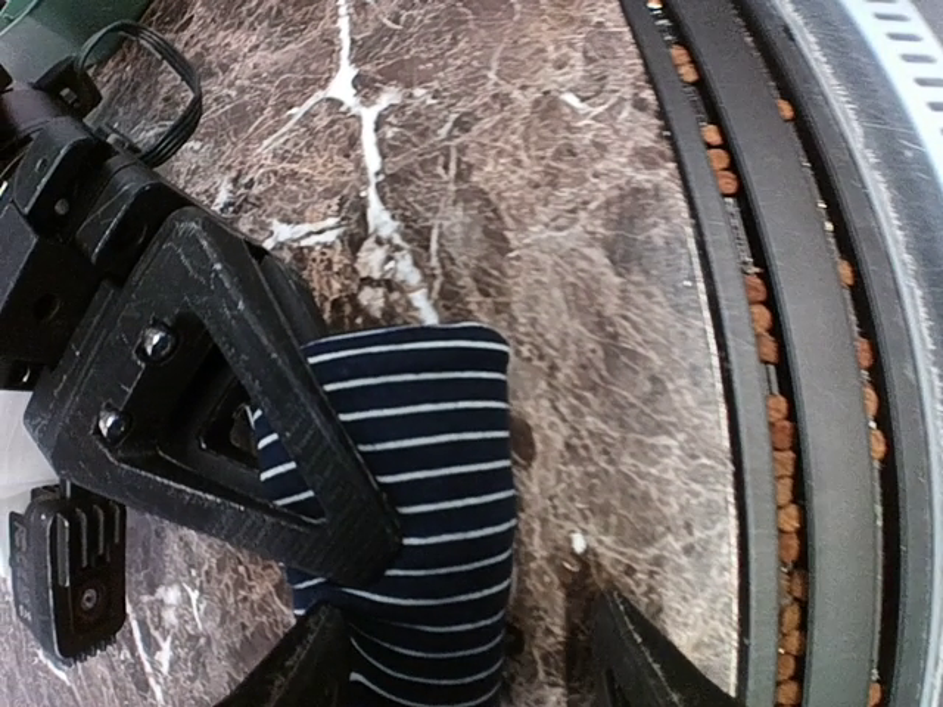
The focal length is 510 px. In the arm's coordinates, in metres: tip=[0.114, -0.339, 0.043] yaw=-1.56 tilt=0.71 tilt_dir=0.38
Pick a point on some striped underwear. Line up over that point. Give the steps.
Striped underwear: pixel (417, 394)
Where the gripper would land: (471, 623)
Error right in the image ≈ -0.008 m
Error up in the image ≈ 0.047 m
Image right, in the arm's axes = (cos(yaw), sin(yaw)) = (cos(-1.56), sin(-1.56)) = (0.011, -1.000)
Image up, in the arm's axes = (-sin(yaw), cos(yaw)) = (1.000, 0.011)
Move = error right × image right + error up × image up = -0.008 × (0.011, -1.000) + 0.047 × (1.000, 0.011) = (0.047, 0.009) m
New position = tip + move = (0.114, -0.339) + (0.047, 0.009) = (0.161, -0.330) m
Length of the move = √(0.047² + 0.009²) = 0.048 m
Lined up to begin with (within 0.02 m)? 0.048 ≥ 0.02, so no
